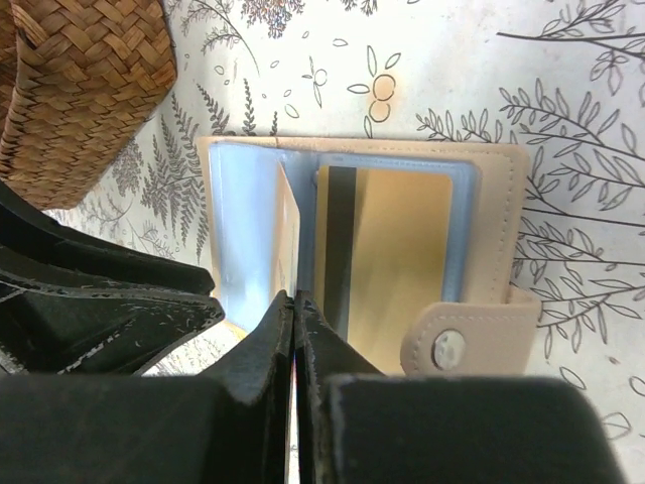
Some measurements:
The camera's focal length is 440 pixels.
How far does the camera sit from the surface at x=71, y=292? The surface at x=71, y=292 sits about 16.3 cm away.
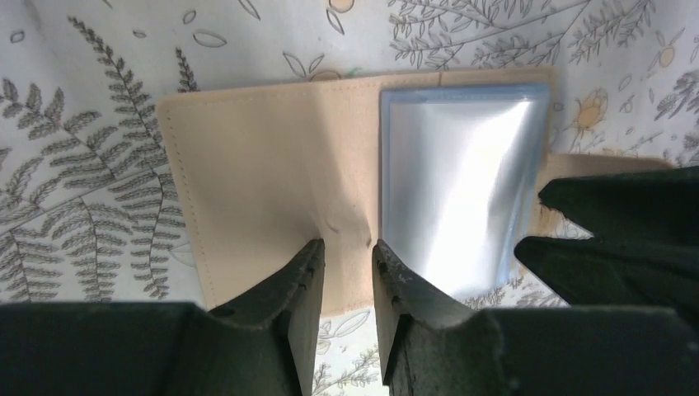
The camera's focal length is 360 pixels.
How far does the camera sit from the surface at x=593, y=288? The surface at x=593, y=288 sits about 11.8 cm away.
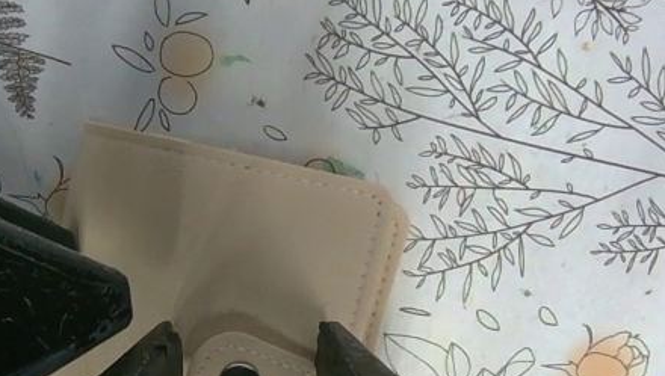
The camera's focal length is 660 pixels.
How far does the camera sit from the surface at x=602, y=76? The surface at x=602, y=76 sits about 17.2 cm away.
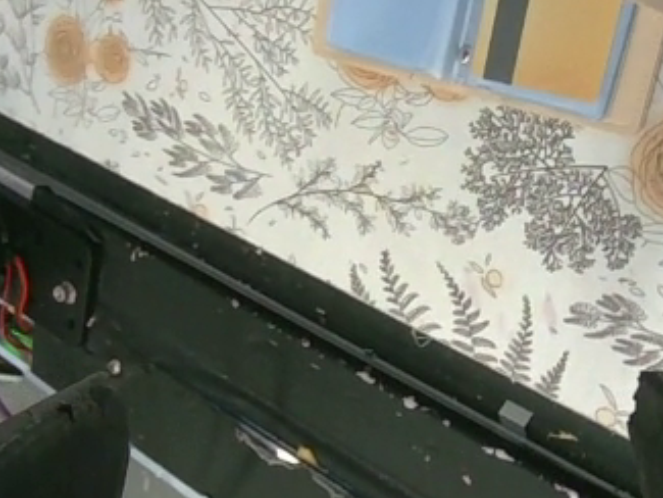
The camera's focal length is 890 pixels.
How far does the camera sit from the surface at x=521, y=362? The surface at x=521, y=362 sits about 37.0 cm away.
